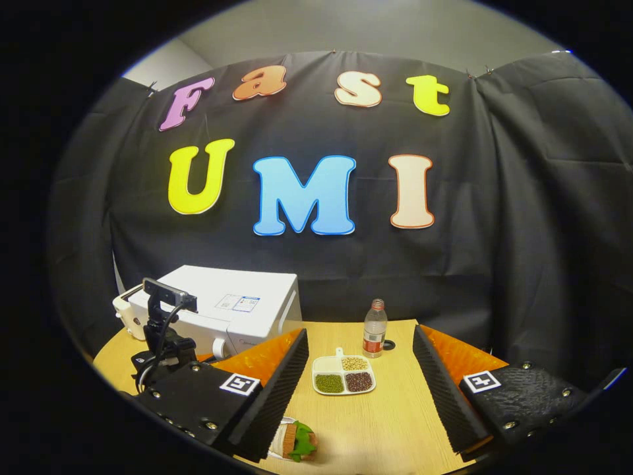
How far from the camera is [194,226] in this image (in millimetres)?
720

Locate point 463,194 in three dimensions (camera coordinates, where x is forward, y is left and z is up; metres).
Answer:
(0.647, -0.549, 0.192)

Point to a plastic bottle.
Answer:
(374, 328)

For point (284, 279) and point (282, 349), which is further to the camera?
point (284, 279)

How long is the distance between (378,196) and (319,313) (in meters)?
0.524

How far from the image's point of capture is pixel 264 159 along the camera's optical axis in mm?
681

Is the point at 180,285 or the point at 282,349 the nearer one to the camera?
the point at 282,349

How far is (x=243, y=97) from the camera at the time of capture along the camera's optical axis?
0.635 metres

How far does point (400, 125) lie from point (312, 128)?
32.8cm

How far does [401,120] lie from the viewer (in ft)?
2.098

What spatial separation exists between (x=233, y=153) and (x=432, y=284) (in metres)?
0.924

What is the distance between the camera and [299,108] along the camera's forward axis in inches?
25.42

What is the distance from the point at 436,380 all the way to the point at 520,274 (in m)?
0.784

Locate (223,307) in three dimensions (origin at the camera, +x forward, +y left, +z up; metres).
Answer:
(0.396, 0.204, -0.163)

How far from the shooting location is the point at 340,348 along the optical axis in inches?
20.87

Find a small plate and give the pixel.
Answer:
(277, 448)

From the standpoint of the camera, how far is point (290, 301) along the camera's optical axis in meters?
0.504

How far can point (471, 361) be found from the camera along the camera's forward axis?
0.228 ft
